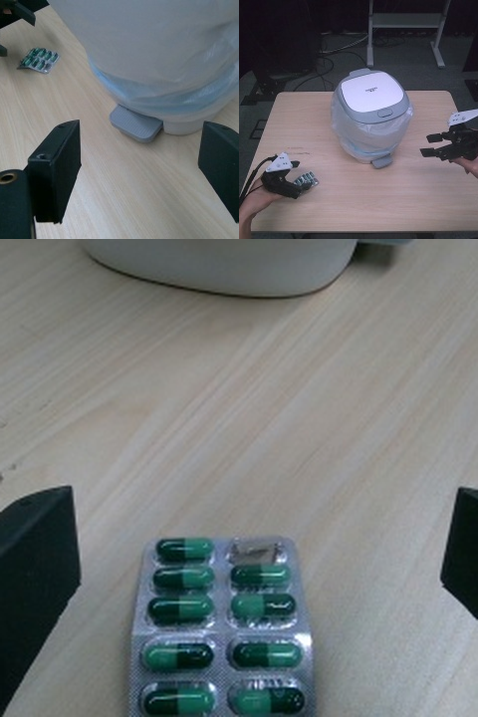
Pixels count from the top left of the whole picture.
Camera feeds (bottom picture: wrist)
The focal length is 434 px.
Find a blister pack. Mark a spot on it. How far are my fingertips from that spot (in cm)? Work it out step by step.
Where the fingertips would meet: at (260, 506), depth ~ 11.4 cm
Blister pack: at (222, 632), depth ~ 14.5 cm
Forward = object depth - fingertip depth = 14.5 - 11.4 = 3.1 cm
Right of the fingertips ~ -1.0 cm
Down from the fingertips ~ 4.4 cm
Total distance = sqrt(forward**2 + right**2 + down**2) = sqrt(3.1**2 + (-1.0)**2 + 4.4**2) = 5.5 cm
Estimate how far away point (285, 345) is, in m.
0.232
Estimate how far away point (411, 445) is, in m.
0.197
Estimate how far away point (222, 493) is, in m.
0.184
